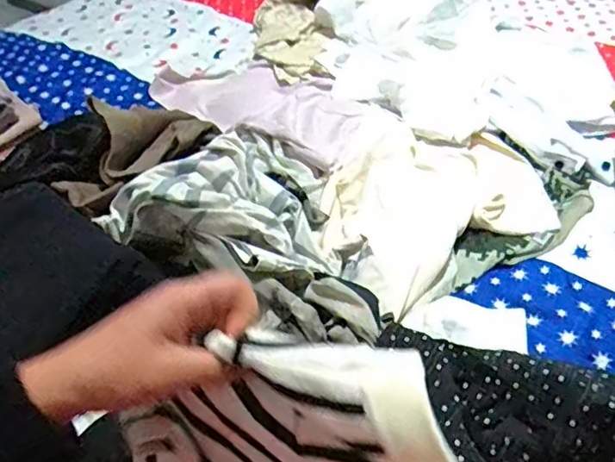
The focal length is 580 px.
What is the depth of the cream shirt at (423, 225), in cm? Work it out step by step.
Endpoints: (344, 277), (534, 168)
Real size ~ 27.7 cm
Size in pixels = sqrt((534 - 344)**2 + (277 - 168)**2) = 219 px
Depth = focal length * real size / size in pixels = 580 * 27.7 / 219 = 73.4 cm
